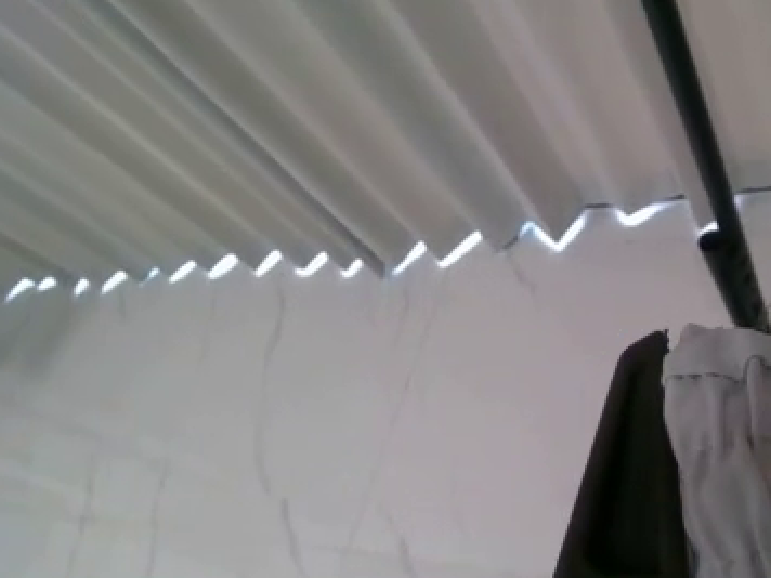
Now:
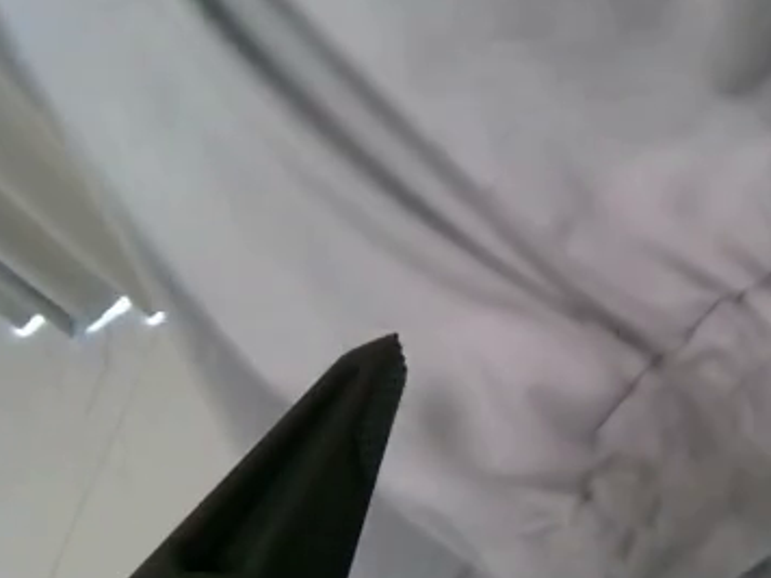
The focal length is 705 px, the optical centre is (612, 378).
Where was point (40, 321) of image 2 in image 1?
[359, 264]
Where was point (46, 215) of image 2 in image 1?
[363, 172]
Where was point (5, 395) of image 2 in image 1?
[336, 327]
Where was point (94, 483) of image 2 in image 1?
[400, 408]
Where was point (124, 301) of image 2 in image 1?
[421, 247]
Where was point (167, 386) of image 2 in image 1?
[456, 324]
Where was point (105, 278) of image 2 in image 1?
[406, 225]
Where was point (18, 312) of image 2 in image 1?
[344, 257]
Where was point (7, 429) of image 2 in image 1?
[338, 356]
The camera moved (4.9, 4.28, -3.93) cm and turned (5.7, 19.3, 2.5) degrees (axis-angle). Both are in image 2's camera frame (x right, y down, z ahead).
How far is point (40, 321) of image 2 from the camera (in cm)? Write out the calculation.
In image 1: (359, 264)
Lens distortion: too large to triangulate
Estimated depth ≈ 165.0 cm
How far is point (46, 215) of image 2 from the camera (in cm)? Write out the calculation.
In image 1: (363, 172)
Lens distortion: too large to triangulate
Estimated depth ≈ 139.4 cm
